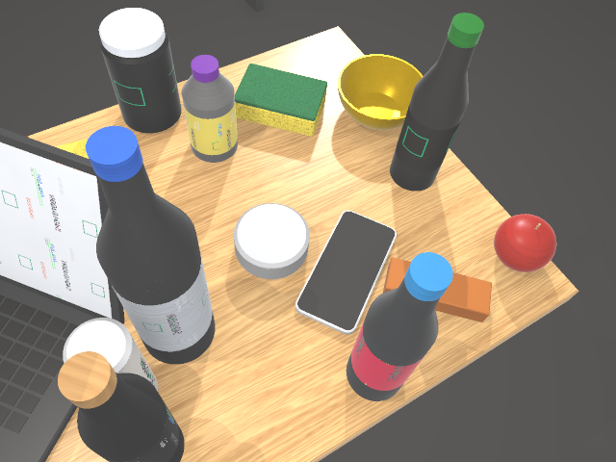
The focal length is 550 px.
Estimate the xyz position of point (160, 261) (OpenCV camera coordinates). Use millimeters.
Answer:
(-107, 22, 401)

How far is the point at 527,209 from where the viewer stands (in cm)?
171.6

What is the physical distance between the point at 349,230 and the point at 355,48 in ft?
1.077

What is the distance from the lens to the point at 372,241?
649 mm

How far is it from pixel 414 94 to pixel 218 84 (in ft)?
0.710

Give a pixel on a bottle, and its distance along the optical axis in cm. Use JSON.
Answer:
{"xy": [398, 329], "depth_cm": 42.5}

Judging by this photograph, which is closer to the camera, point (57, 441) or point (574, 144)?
point (57, 441)

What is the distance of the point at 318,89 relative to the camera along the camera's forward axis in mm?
733

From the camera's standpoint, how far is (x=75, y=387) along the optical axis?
12.73 inches

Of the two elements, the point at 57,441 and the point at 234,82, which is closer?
the point at 57,441

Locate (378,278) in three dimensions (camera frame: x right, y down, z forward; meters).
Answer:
(0.081, 0.055, 0.633)

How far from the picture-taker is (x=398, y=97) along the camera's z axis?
772mm

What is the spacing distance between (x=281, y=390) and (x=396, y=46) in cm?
176.7

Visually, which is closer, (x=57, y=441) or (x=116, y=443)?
(x=116, y=443)

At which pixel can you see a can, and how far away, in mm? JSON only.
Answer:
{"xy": [271, 241], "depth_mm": 609}

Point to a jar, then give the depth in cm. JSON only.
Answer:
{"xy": [141, 68], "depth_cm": 62.4}

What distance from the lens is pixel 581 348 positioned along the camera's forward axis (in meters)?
1.486

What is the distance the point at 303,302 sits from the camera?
60.3cm

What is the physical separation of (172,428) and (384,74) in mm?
542

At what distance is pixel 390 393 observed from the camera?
53.9 centimetres
